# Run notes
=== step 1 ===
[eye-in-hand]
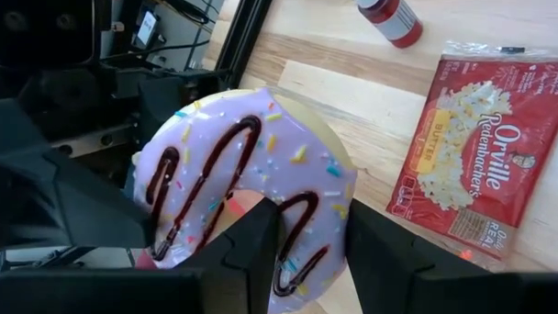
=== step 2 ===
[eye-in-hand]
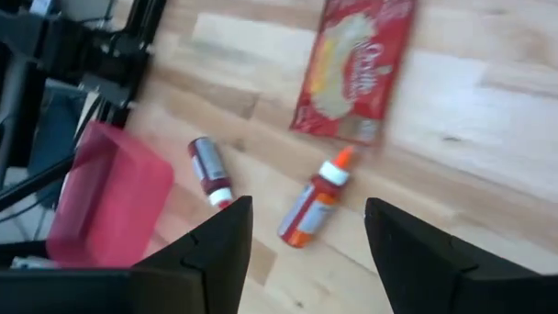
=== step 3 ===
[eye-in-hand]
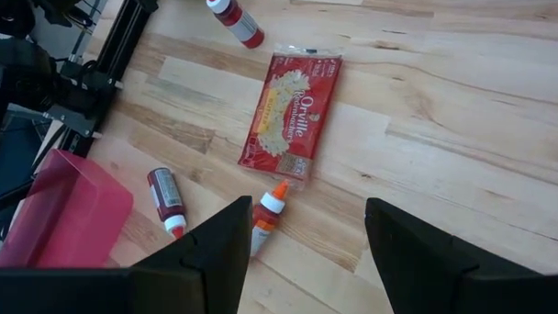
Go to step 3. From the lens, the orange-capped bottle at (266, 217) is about thirty-five centimetres away.
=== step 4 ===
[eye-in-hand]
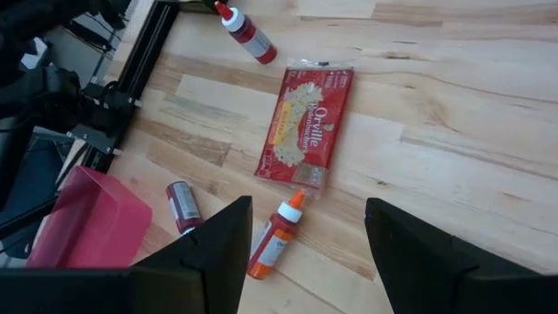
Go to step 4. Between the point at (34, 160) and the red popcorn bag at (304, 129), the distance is one hundred fifty-nine centimetres.
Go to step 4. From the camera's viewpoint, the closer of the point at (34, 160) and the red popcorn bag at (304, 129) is the red popcorn bag at (304, 129).
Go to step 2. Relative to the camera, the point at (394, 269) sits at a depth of eight centimetres.
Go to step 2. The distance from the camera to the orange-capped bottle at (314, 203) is thirty centimetres.
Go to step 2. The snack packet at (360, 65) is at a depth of thirty-one centimetres.
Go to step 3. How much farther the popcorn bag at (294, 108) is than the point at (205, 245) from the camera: thirty-one centimetres.
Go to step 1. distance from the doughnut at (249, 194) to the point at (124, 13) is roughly ninety-one centimetres
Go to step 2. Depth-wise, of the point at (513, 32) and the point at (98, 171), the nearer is the point at (513, 32).
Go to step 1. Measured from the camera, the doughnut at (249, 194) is ten centimetres away.
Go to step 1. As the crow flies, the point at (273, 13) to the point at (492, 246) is forty-seven centimetres.
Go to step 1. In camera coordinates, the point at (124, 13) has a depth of eighty-one centimetres.
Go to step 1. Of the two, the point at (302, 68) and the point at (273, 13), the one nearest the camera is the point at (302, 68).
